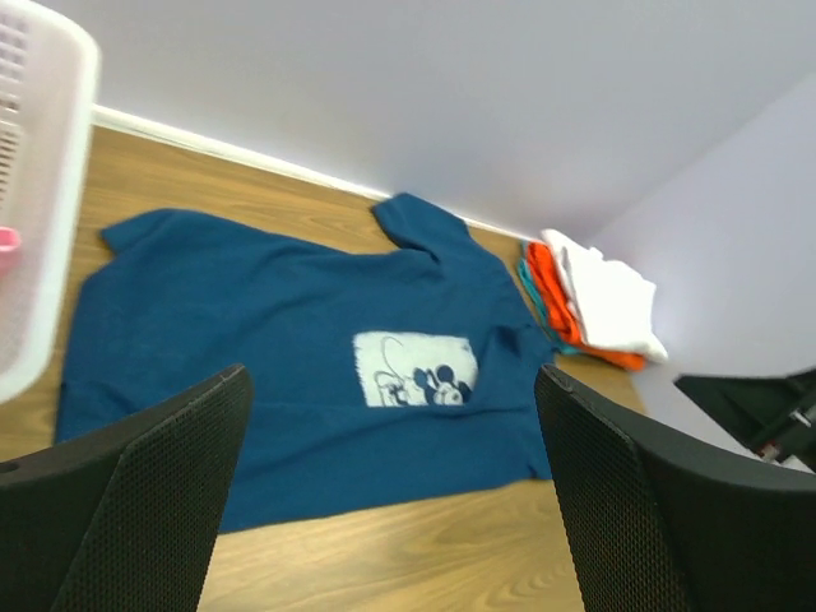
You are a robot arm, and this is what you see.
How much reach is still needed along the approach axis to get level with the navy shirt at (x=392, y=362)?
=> 23.8 cm
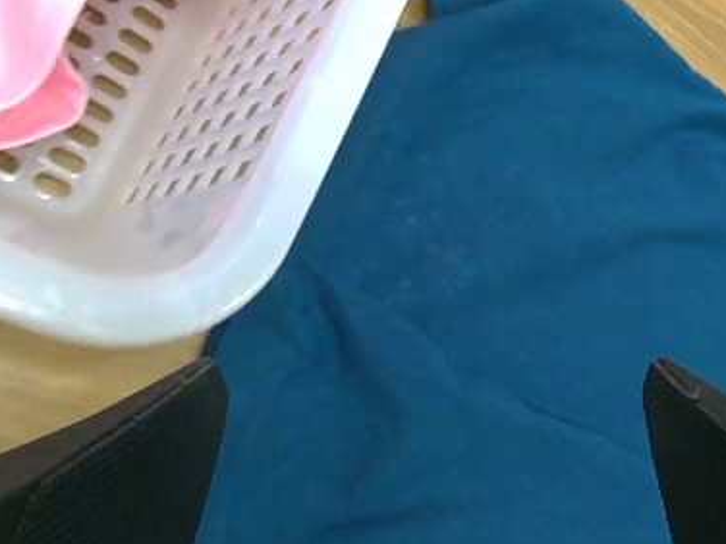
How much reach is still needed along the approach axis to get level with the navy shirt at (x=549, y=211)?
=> 16.0 cm
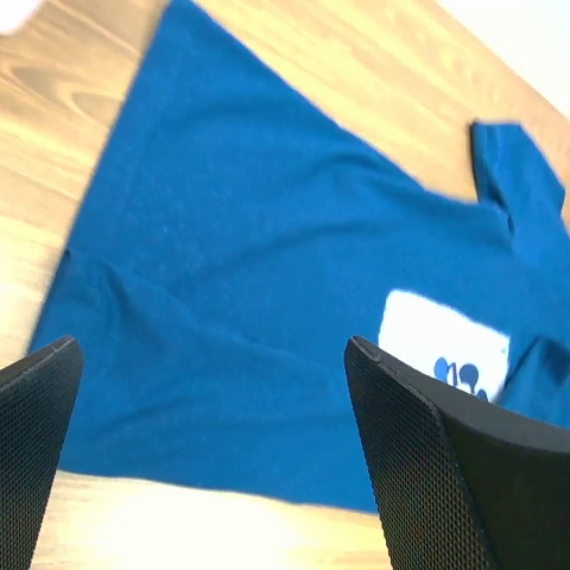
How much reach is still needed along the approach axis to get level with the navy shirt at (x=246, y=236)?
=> 16.5 cm
